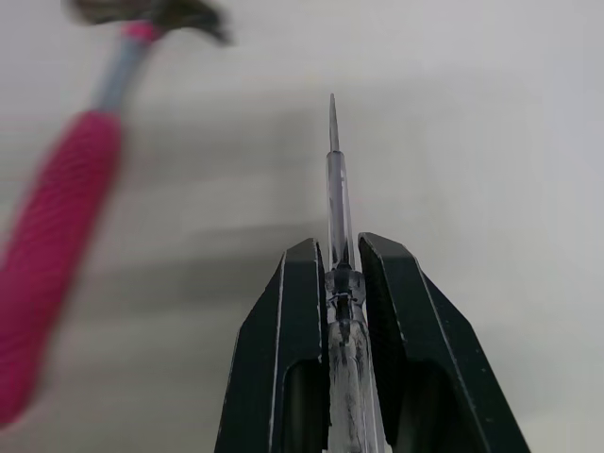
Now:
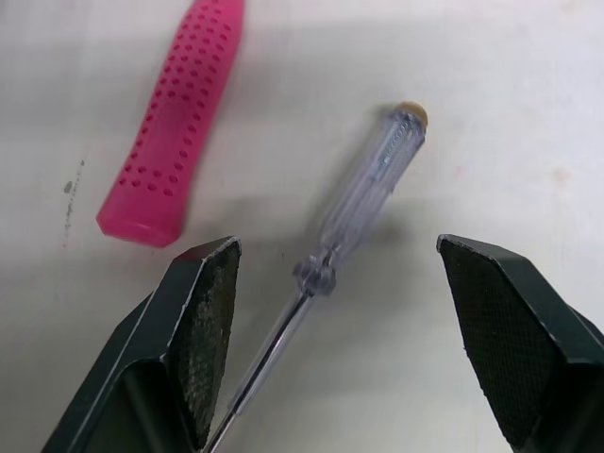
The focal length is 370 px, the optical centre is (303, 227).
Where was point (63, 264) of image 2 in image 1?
out of view
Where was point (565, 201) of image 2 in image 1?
hidden
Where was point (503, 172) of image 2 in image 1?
hidden
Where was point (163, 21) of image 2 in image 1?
[33, 152]
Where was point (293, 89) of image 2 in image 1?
[162, 220]
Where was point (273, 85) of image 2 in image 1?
[141, 217]
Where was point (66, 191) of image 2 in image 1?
out of view
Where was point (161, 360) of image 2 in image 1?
on the gripper
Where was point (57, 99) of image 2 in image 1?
out of view
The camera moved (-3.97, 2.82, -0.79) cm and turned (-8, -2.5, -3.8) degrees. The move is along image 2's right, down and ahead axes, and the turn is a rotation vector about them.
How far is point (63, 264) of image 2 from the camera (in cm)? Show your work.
Same point in image 1: out of view, so can't triangulate
Estimated depth: about 11.7 cm
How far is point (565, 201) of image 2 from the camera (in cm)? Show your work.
Same point in image 1: hidden, so can't triangulate
Estimated depth: about 12.6 cm
